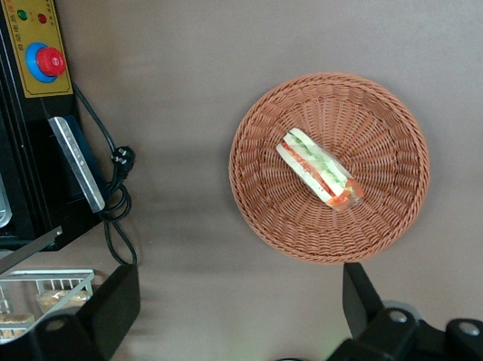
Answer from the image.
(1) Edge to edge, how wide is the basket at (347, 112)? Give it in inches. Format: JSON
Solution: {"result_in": 11.4}
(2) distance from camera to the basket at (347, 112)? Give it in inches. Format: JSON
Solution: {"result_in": 21.2}
